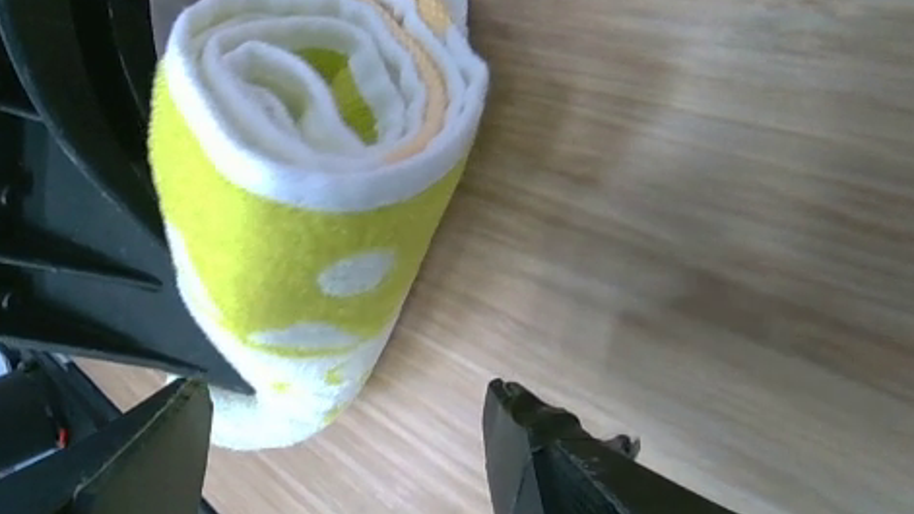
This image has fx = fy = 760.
Q: Fingertips to the towel @ (319,103): how far, in inches?
A: 2 inches
